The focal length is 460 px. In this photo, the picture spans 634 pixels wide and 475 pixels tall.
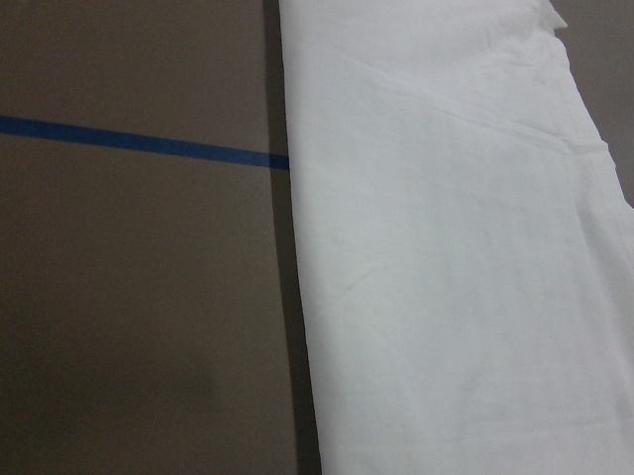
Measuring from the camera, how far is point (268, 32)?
32.5 cm

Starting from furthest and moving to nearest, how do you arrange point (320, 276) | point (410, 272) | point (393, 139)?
point (393, 139) > point (410, 272) > point (320, 276)

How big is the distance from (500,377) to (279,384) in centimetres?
15.2

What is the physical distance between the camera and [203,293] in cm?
24.3

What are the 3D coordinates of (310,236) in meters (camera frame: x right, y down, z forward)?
(-0.004, -0.003, 0.276)

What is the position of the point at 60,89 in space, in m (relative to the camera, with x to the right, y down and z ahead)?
(-0.139, -0.082, 0.249)

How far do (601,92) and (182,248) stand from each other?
0.497 metres

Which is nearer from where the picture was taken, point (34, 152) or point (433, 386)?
point (34, 152)

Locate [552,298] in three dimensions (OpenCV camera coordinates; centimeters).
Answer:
(17.9, 4.4, 35.0)

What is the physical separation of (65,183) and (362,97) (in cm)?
20.2

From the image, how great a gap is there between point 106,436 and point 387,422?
0.477 feet

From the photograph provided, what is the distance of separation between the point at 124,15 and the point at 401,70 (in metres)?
0.201

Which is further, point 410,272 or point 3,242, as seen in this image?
point 410,272

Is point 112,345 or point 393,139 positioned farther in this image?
point 393,139

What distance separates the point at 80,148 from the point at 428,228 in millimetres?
218

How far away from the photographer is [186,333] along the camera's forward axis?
23.2 centimetres

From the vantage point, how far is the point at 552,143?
41.9 cm

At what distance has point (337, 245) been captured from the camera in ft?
0.921

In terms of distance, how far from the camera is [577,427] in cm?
31.8

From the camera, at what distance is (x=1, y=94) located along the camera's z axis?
23.5 cm

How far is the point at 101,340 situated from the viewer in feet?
0.705

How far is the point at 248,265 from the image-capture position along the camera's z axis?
0.847ft

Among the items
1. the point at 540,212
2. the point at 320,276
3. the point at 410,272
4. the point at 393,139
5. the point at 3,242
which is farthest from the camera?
the point at 540,212
